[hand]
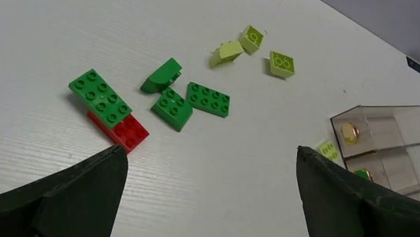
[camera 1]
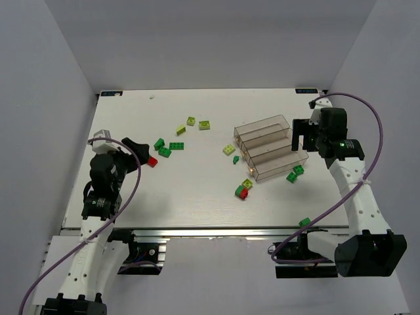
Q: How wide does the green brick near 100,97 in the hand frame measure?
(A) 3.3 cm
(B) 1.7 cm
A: A
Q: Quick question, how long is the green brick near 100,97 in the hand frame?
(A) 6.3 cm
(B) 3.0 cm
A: A
